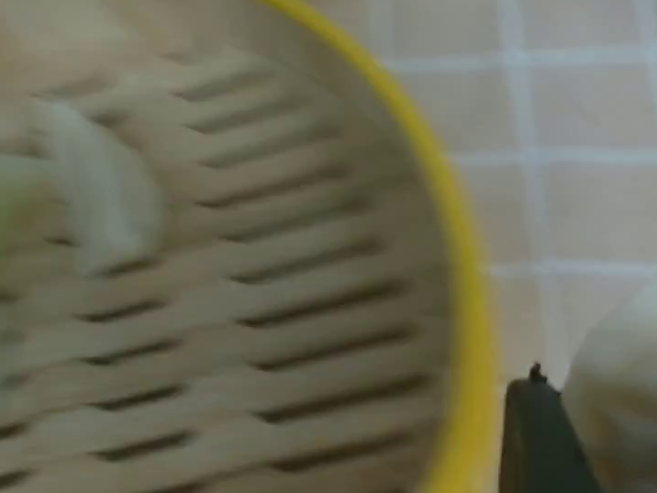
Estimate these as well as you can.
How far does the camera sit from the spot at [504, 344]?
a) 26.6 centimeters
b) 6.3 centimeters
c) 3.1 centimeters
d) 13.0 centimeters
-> a) 26.6 centimeters
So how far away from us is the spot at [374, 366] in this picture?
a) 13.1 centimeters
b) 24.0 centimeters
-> b) 24.0 centimeters
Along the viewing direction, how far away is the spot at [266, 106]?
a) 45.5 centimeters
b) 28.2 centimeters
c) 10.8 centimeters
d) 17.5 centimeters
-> b) 28.2 centimeters
